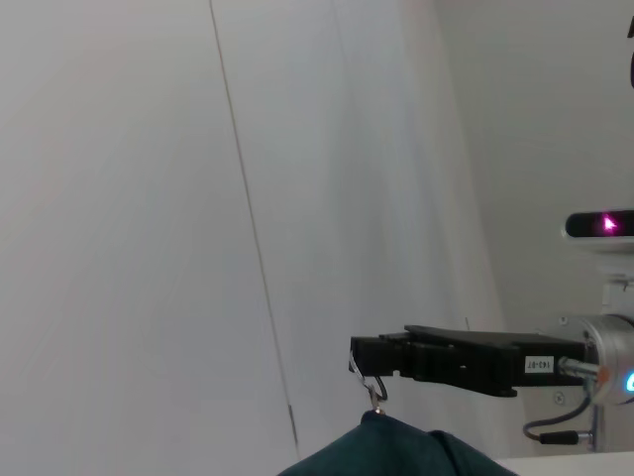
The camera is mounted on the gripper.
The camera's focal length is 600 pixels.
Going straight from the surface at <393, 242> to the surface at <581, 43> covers 32 inches.
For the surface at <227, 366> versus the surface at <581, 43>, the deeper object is the surface at <581, 43>.
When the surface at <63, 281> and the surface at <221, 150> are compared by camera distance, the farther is the surface at <221, 150>.
